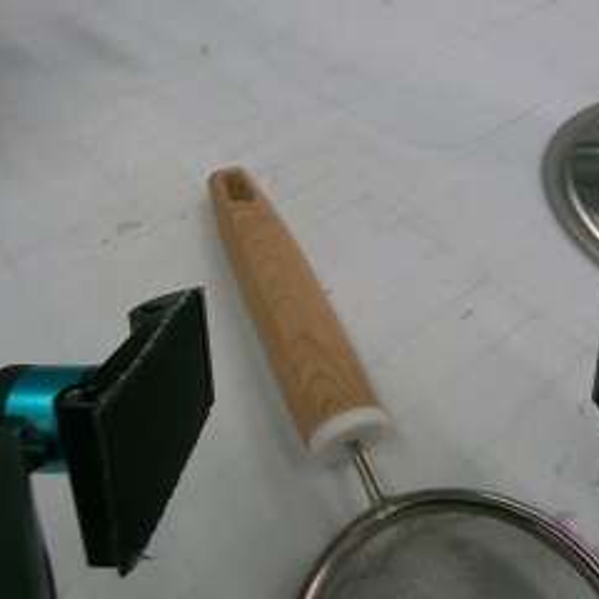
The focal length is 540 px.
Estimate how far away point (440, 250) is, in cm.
18.9
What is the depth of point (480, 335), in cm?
16.4
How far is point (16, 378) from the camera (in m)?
0.074
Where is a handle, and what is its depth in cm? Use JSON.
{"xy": [295, 315], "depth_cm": 14.5}
